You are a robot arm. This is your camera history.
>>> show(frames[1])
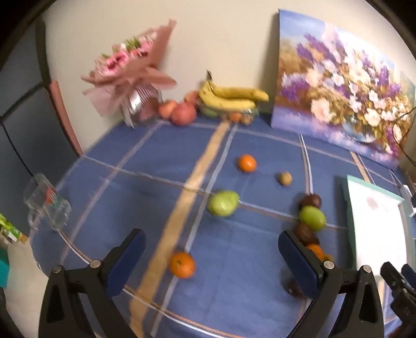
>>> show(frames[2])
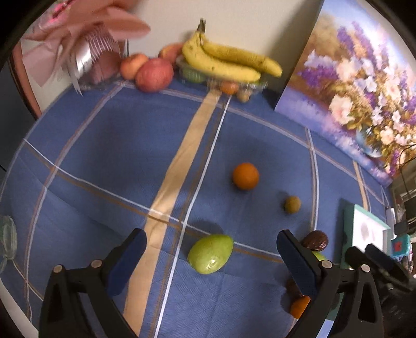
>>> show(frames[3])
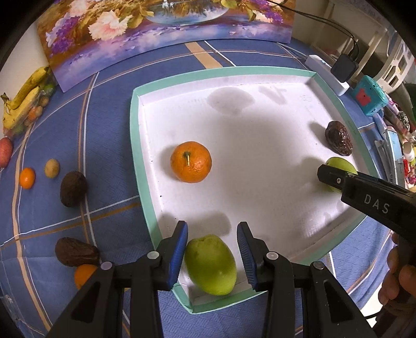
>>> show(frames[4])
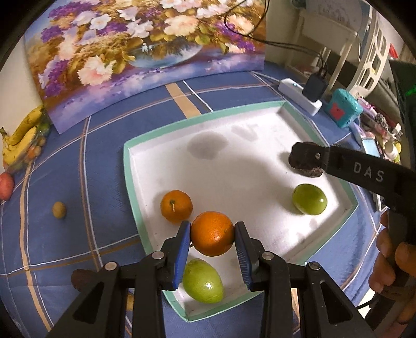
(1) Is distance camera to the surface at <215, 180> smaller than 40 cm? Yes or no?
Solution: Yes.
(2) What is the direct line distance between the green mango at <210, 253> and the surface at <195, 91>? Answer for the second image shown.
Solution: 29.0 cm.
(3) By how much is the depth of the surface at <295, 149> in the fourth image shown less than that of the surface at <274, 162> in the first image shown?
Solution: 18.9 cm.
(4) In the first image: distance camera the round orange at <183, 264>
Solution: 18.3 cm.
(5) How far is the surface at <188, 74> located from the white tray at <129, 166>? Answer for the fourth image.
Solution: 27.1 cm.
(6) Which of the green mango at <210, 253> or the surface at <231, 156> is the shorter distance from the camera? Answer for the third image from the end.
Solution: The green mango at <210, 253>.
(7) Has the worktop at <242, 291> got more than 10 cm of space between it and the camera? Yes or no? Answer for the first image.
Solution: Yes.
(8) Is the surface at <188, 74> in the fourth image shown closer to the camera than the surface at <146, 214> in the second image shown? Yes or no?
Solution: No.
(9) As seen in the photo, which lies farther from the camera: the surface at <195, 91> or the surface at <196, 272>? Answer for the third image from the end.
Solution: The surface at <195, 91>.
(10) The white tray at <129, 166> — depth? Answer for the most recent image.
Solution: 18.8 cm.
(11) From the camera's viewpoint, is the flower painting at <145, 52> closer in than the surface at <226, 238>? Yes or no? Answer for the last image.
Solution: No.
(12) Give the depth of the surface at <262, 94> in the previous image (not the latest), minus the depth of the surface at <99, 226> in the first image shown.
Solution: -5.6 cm.
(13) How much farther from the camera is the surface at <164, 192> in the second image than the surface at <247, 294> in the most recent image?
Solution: 5.4 cm.
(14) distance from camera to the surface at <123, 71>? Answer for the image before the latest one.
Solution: 20.0 cm.
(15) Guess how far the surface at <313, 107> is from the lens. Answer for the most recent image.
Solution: 28.4 cm.
